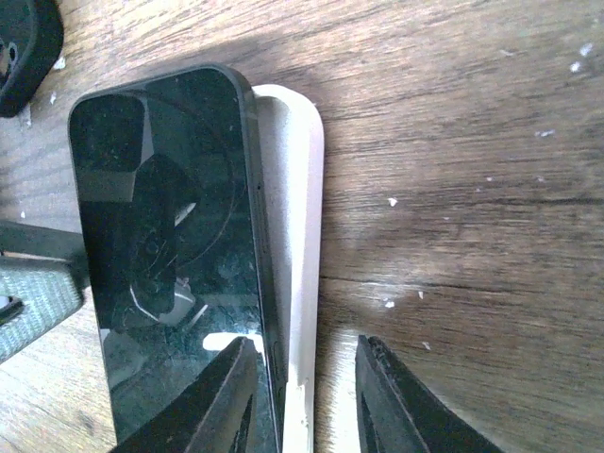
Compared with the jaws, the black case at (30, 23) is off to the left.
The alignment correction needed for the phone at (166, 145) in the tool frame is 0.041 m left and 0.047 m up.
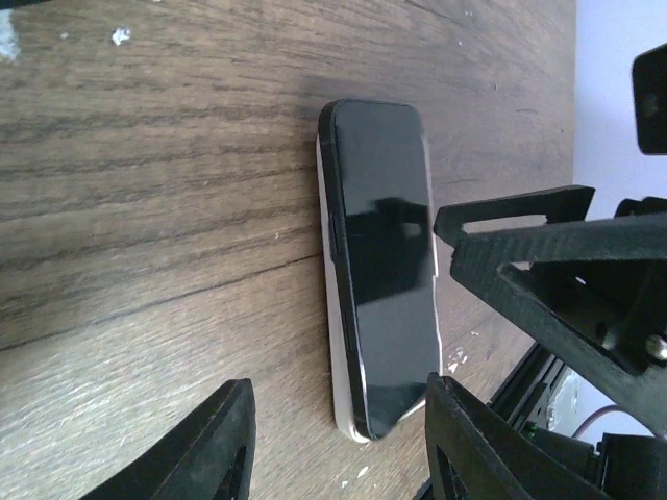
Compared with the jaws, the phone at (373, 172) is off to the right.
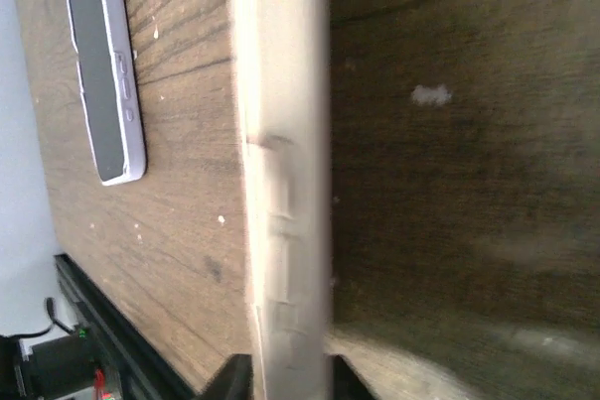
Compared with the jaws, the white-rimmed phone at (99, 34) is off to the left.
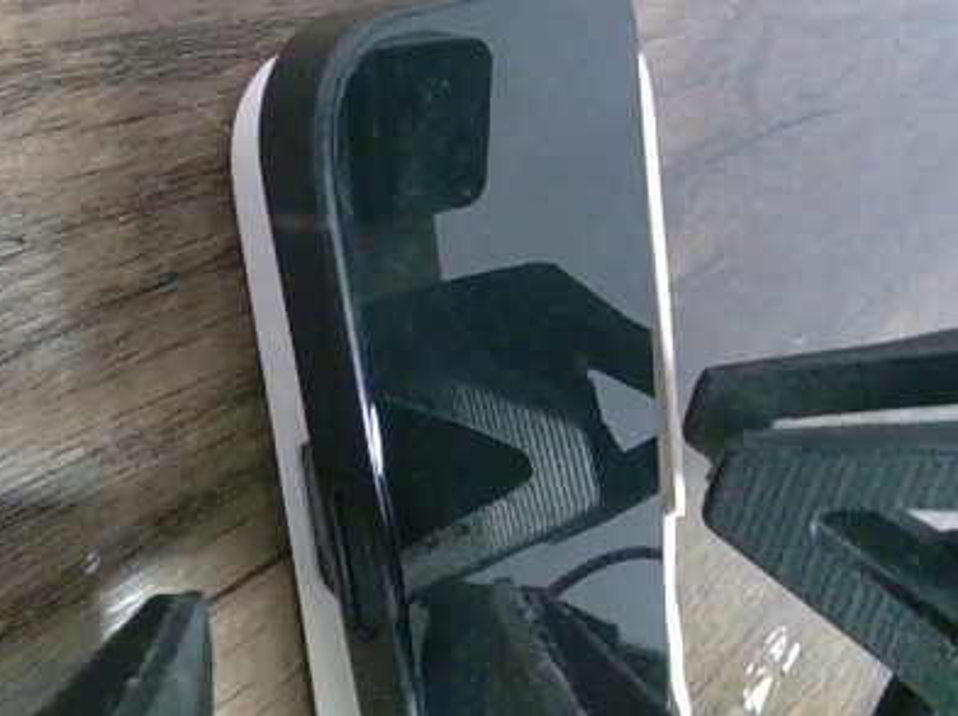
Compared with the jaws, the phone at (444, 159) is off to the right.
